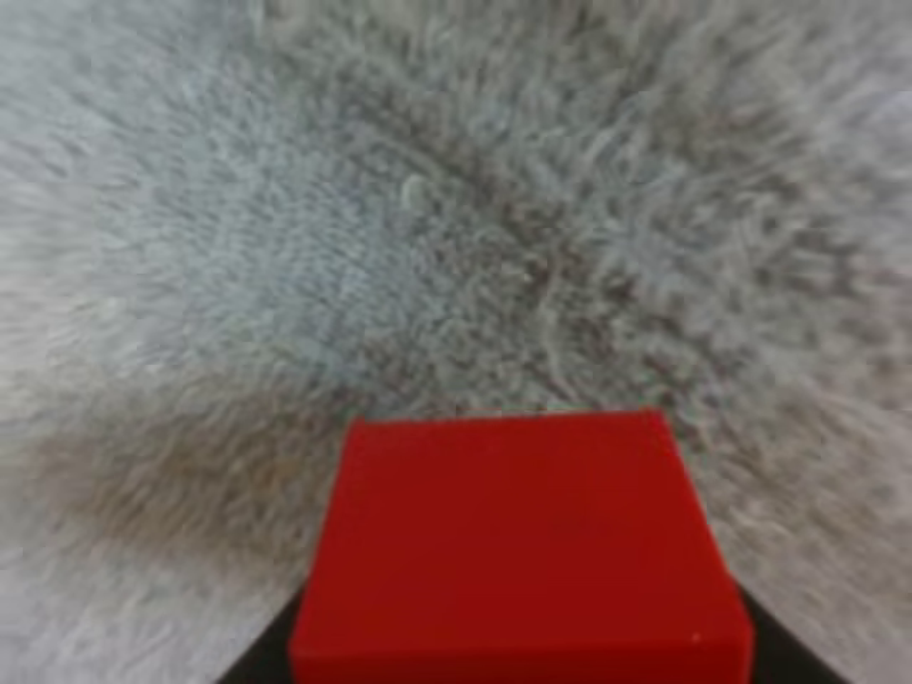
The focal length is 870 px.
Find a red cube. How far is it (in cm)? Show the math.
Pixel: (499, 549)
Edges: (319, 547), (716, 547)
Size in pixels = 716 - 319 = 397 px
Real size: about 4.3 cm
Depth = focal length * real size / size in pixels = 870 * 4.3 / 397 = 9.4 cm
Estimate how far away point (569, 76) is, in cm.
10.5
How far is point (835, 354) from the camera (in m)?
0.124
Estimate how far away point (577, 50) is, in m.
0.104
